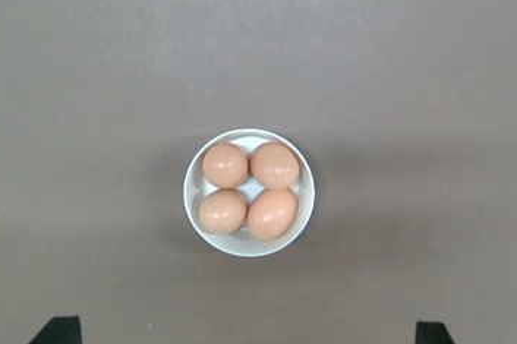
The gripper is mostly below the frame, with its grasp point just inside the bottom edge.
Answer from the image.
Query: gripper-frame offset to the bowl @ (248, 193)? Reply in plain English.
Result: Measured from the fingertips in the gripper frame, the bowl @ (248, 193) lies 27 mm left, 49 mm down and 381 mm forward.
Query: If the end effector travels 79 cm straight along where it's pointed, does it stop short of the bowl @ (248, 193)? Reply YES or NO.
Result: NO
